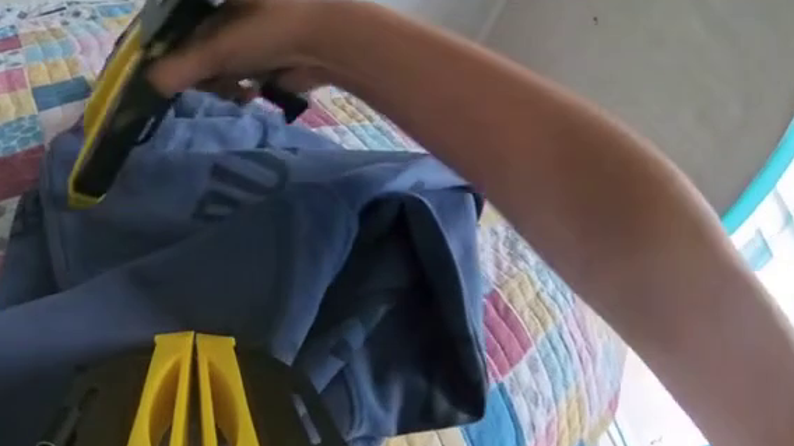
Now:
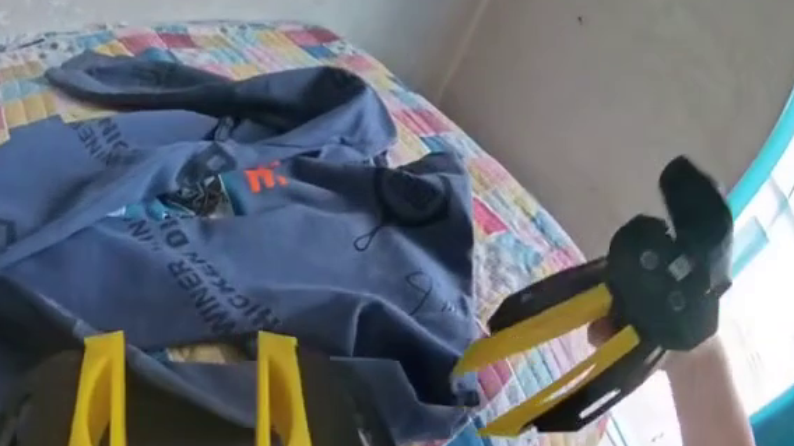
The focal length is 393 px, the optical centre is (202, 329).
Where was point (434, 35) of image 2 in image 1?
[451, 26]
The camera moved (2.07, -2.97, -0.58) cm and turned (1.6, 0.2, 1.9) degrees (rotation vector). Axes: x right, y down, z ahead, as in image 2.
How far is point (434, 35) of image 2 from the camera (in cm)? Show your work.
Same point in image 1: (451, 26)
Lens distortion: too large to triangulate
Depth by eye ≈ 95.3 cm
